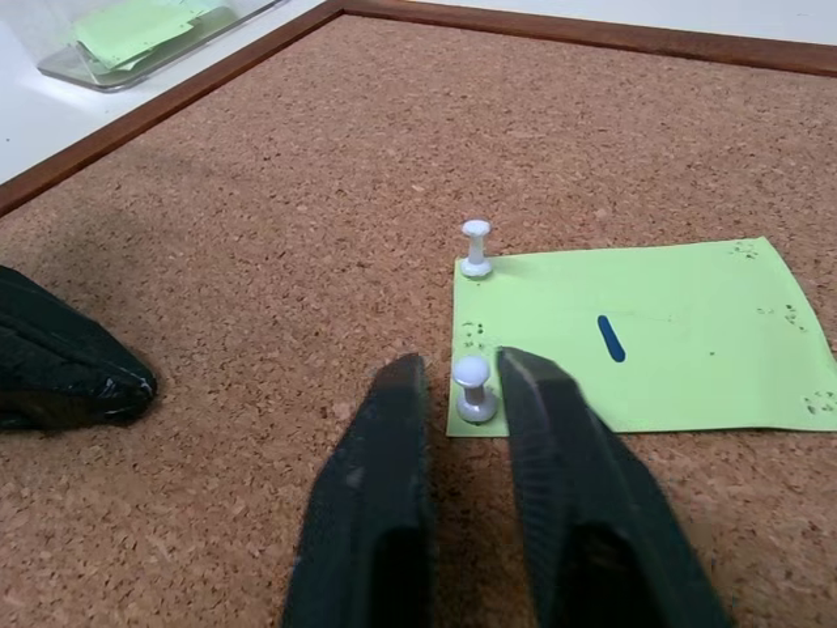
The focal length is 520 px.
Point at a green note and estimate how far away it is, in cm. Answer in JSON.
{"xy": [716, 326], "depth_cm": 10.8}
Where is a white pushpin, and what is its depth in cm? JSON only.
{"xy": [475, 402], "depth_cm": 9.8}
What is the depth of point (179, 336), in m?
0.129
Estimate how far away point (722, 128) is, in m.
0.156
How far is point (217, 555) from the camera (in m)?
0.092
